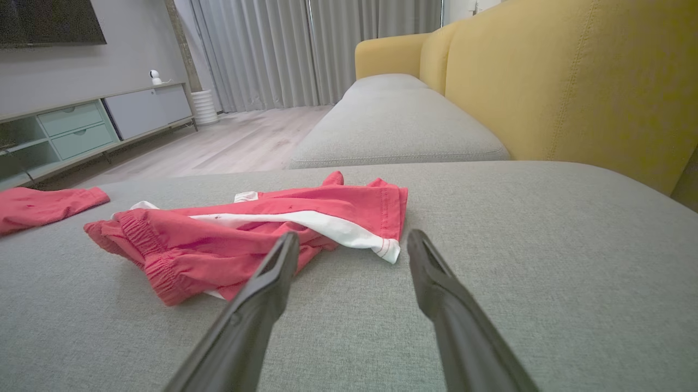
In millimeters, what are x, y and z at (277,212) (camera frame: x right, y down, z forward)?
(-68, -5, 254)

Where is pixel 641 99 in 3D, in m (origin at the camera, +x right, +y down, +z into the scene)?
(0.522, -0.211, 0.449)

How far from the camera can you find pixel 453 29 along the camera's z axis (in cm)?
141.6

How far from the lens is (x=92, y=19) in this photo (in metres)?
1.971

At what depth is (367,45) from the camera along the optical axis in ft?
8.567

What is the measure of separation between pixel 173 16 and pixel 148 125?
4.879 feet

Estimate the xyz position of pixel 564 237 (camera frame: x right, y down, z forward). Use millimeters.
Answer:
(206, 19, 252)

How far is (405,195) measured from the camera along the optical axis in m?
0.279

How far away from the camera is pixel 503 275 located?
219 millimetres

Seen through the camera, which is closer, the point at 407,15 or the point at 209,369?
the point at 209,369

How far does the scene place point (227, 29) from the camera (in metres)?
3.379

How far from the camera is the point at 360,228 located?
245 mm

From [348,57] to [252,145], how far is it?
6.788 feet

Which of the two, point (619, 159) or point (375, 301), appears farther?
point (619, 159)

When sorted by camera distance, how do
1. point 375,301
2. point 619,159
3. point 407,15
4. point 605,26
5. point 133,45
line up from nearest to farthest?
point 375,301, point 605,26, point 619,159, point 133,45, point 407,15

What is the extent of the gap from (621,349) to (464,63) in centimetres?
121.9

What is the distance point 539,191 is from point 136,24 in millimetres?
3599

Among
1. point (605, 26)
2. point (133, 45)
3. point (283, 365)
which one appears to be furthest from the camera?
point (133, 45)

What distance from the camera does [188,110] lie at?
9.144 feet

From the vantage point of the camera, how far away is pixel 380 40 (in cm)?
260.9

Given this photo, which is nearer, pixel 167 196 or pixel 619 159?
pixel 167 196

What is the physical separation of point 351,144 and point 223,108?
396.3 cm

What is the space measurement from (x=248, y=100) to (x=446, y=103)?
3533mm
